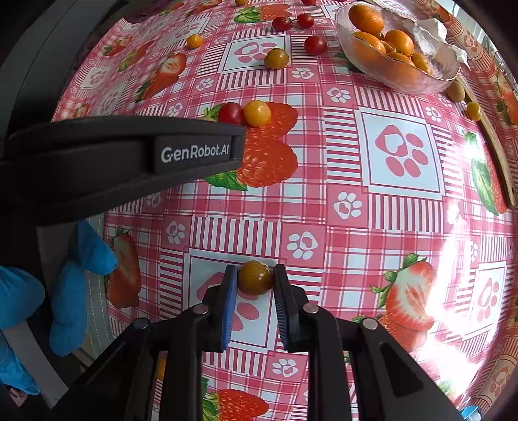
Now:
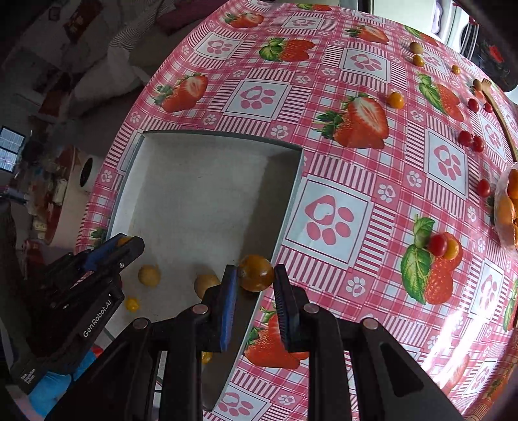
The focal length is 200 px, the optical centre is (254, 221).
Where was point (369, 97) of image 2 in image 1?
[175, 54]
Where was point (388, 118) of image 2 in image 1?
[188, 58]
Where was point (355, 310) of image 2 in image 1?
[159, 222]
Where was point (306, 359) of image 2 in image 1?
[141, 293]
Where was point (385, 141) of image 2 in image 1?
[180, 75]
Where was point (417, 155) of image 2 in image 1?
[212, 65]
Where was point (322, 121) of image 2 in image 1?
[137, 93]
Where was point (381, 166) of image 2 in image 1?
[172, 94]
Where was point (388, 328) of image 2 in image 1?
[202, 234]
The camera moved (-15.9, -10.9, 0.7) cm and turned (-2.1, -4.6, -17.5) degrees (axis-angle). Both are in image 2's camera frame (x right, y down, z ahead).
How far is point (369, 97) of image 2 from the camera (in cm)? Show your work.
Same point in image 1: (175, 54)
Lens distortion: too large to triangulate
Depth by eye ~ 17.7 cm
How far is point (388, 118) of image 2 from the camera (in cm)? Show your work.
Same point in image 1: (188, 58)
Lens distortion: too large to triangulate
Depth by eye ~ 17.0 cm
